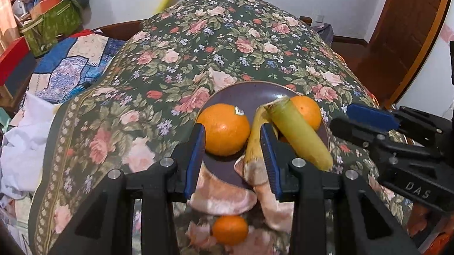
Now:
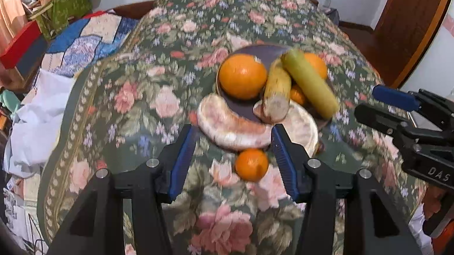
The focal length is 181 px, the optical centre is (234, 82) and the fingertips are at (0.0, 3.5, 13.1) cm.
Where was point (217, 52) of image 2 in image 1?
[196, 94]
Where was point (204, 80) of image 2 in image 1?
[180, 130]
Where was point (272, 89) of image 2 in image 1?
[253, 152]
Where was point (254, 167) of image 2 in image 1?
[232, 231]
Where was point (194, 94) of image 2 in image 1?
[169, 147]
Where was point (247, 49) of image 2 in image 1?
[231, 90]
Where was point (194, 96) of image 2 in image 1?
[169, 150]
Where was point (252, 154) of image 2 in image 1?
[231, 219]
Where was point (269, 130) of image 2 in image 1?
[248, 197]
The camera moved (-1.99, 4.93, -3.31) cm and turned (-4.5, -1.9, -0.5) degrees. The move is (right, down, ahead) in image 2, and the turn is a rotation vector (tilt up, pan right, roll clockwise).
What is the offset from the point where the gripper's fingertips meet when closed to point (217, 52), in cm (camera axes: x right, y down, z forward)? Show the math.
Match in image 1: (196, 94)
Lens distortion: small
With the camera's turn undone = (196, 94) rotated by (4.5, 1.9, 0.5) degrees = (202, 79)
Shift in y = 79 - 52 = 27 px
Pixels from centre = 79 - 82 = -3 px
Depth = (focal length * move down - pixels from centre * move ahead) / shift = (181 * 4.93 - (-3) * (-3.31)) / 27 = (892.33 - 9.93) / 27 = 882.4 / 27 = 32.7 cm
Right of the camera: about -3.2 cm
Down from the camera: about -5.5 cm
Offset = (right, down, depth) - fingertips = (-3.2, -5.5, 32.7) - (0.0, 3.5, 13.1) = (-3.2, -9.0, 19.6) cm
Between the fingers? no
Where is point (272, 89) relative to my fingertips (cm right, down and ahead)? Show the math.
Match in image 1: (253, 152)
Lens distortion: small
With the camera's turn undone = (253, 152) rotated by (4.5, 1.9, 0.5) degrees = (258, 137)
Shift in y = 137 - 89 = 48 px
Pixels from centre = 137 - 82 = 55 px
Depth = (focal length * move down - pixels from centre * move ahead) / shift = (181 * 4.93 - 55 * (-3.31)) / 48 = (892.33 - (-182.05)) / 48 = 1074.38 / 48 = 22.4 cm
Right of the camera = (x - centre x) * depth / focal length = (272 - 234) * 22.4 / 181 = 4.7 cm
Down from the camera = (y - centre y) * depth / focal length = (89 - 82) * 22.4 / 181 = 0.9 cm
Offset = (right, down, depth) - fingertips = (4.7, 0.9, 22.4) - (0.0, 3.5, 13.1) = (4.7, -2.6, 9.3) cm
Between the fingers? no
